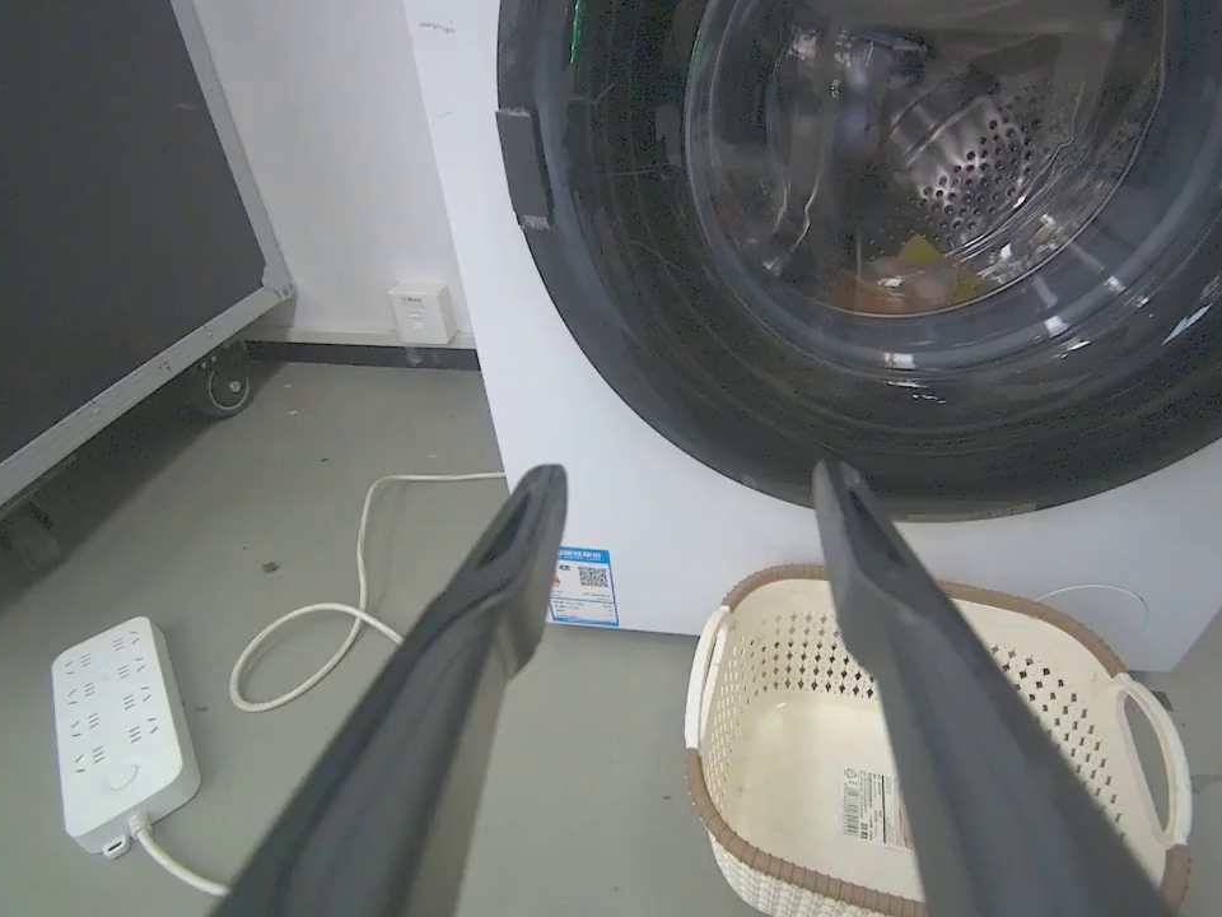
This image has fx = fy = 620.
[request] At what distance from the camera does the white washing machine appear?
[reply] 40.6 centimeters
[request] How wide is the power strip @ column 126, row 762, for grasping purposes?
[reply] 11.6 centimeters
[request] How distant is the white washing machine @ column 1015, row 252 from the power strip @ column 126, row 762?
[reply] 84.2 centimeters
